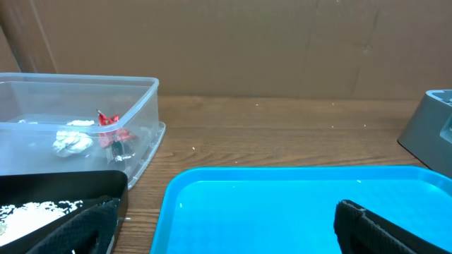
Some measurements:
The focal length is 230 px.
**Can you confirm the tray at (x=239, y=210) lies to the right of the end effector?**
Yes

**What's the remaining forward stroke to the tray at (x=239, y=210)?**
14.6 cm

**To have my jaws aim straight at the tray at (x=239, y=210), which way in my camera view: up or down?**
Down

